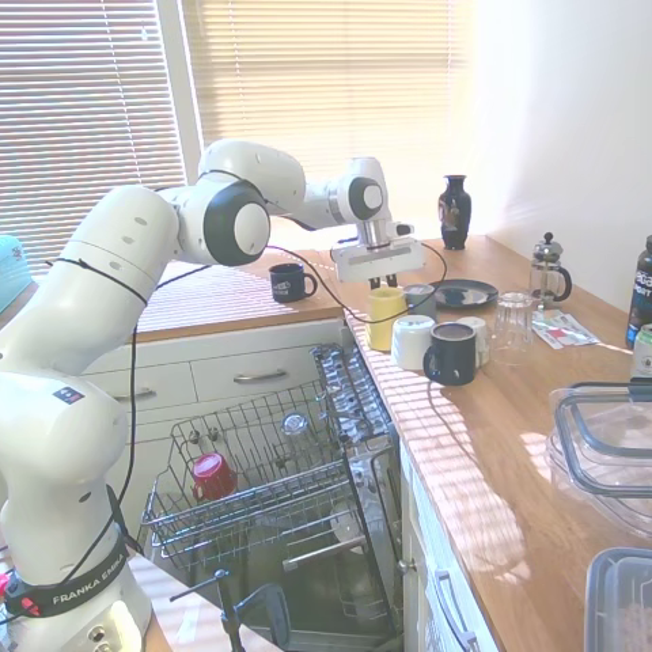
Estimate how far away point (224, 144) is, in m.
0.762
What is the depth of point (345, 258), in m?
1.160
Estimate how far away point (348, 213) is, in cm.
103.7
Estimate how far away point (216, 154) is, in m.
0.756
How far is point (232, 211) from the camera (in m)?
0.678
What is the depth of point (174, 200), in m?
0.716
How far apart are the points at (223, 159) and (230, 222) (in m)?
0.131
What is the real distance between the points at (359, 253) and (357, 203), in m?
0.155
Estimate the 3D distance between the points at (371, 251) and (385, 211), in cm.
9.3
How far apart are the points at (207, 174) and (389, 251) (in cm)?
49.6
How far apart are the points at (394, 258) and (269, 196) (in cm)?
42.0
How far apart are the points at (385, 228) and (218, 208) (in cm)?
51.1
